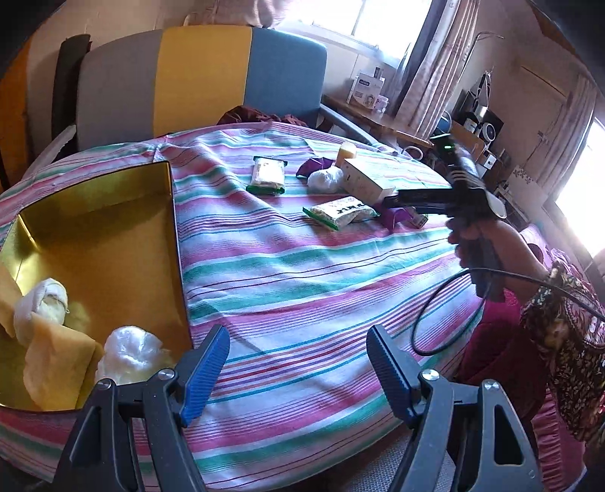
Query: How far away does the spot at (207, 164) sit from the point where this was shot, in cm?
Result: 32.5 centimetres
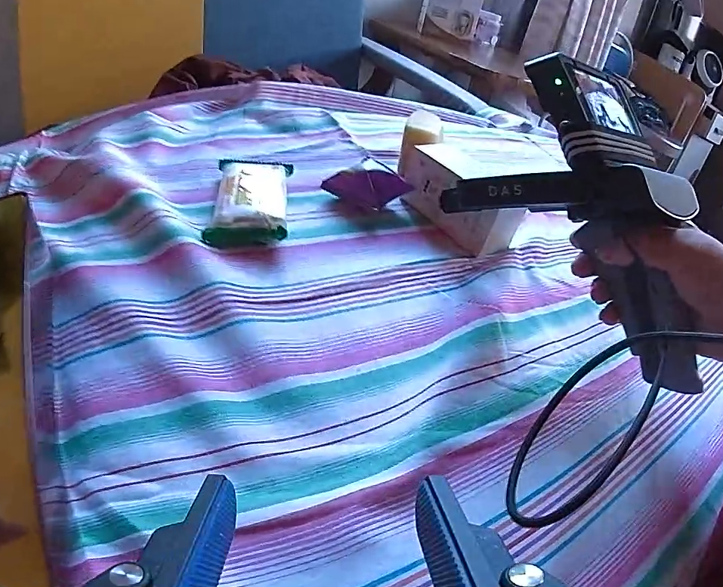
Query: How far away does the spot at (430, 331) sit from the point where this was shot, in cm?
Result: 27.8 centimetres
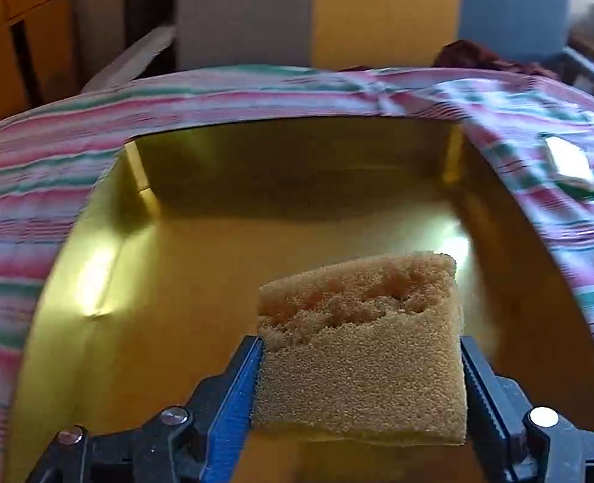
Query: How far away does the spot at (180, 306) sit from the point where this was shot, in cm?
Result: 22.3 centimetres
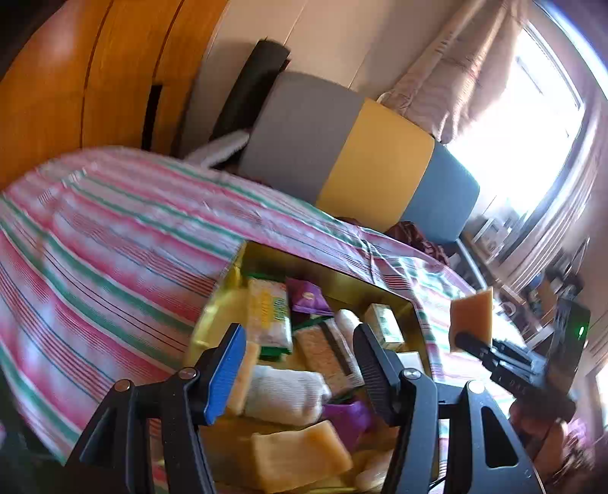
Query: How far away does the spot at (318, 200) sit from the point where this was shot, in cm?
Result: 97.4 centimetres
